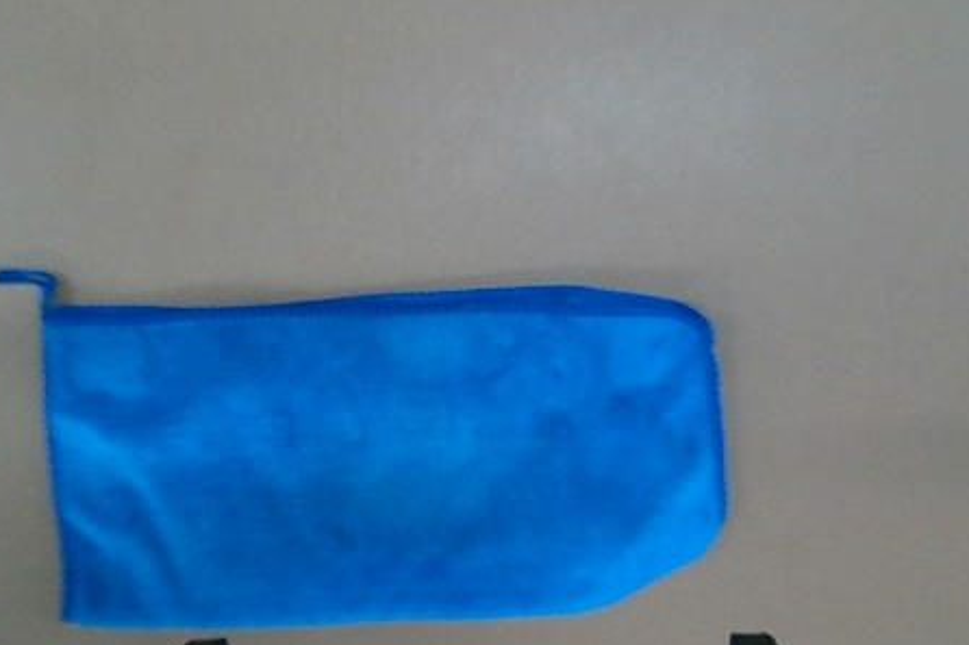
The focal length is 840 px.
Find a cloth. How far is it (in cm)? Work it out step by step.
Position in the image: (476, 452)
Edge pixels: (48, 448), (722, 448)
Apparent size = 722 - 48 = 674 px
Real size ~ 29.6 cm
Distance from the camera = focal length * real size / apparent size = 840 * 29.6 / 674 = 36.9 cm
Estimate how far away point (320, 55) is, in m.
0.346
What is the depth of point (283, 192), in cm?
35.4
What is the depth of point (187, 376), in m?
0.362
